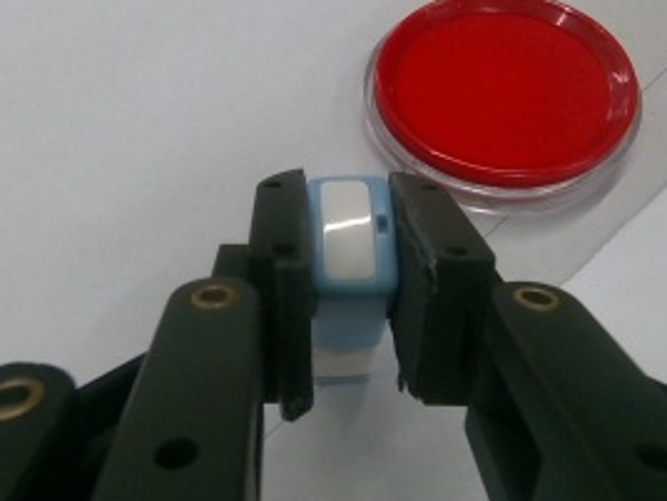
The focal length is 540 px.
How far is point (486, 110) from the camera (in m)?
0.156
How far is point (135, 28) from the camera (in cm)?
20.0
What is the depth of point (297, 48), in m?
0.189
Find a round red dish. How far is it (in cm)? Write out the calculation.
Pixel: (503, 83)
Edges: (379, 50), (630, 133)
Size in pixels = √((630 - 379)² + (133 - 50)²) = 264 px
Actual size ≈ 7.5 cm
Depth = focal length · actual size / size in pixels = 540 · 7.5 / 264 = 15.3 cm
